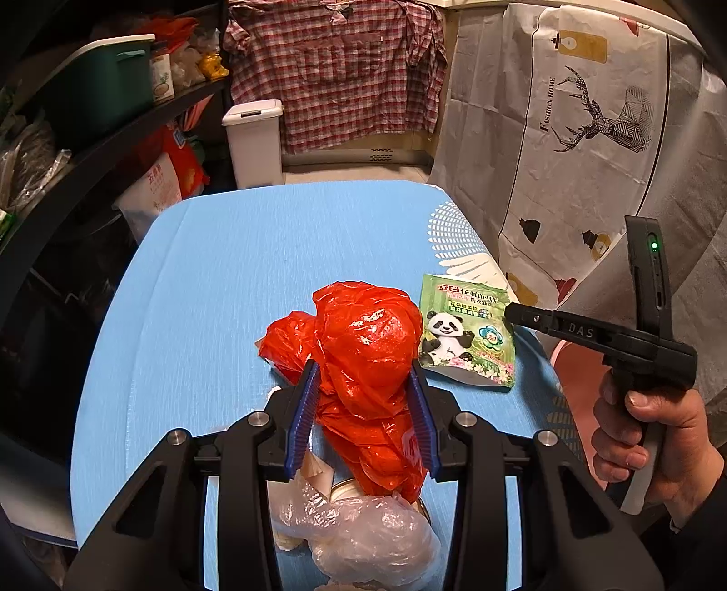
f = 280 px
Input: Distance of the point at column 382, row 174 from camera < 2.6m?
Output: Yep.
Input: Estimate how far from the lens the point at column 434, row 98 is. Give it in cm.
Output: 87.6cm.
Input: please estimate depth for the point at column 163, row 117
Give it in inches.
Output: 13.7in.
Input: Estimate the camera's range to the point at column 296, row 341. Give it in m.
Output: 0.120m.
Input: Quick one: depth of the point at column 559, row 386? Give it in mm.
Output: 207mm.
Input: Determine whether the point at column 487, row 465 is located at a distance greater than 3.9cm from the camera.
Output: Yep.
